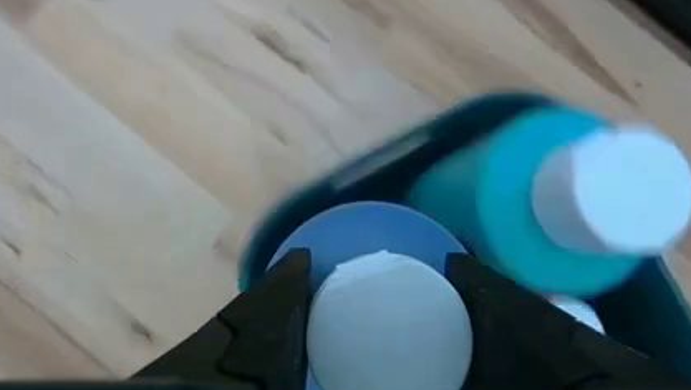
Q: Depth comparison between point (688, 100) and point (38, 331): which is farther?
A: Point (688, 100).
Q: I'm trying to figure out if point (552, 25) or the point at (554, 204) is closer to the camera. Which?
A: The point at (554, 204).
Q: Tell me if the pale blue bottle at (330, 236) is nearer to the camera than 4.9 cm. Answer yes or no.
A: No.
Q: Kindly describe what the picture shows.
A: A black gripper is positioned around the white cap of a blue item, which stands beside a teal bottle with a white cap in a dark teal container on a light wooden surface.
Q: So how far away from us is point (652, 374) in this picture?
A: Approx. 6.2 cm.
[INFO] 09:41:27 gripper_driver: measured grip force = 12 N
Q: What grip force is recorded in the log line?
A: The recorded grip force is 12 N.
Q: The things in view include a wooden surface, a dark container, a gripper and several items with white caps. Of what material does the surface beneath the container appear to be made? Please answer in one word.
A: Wood
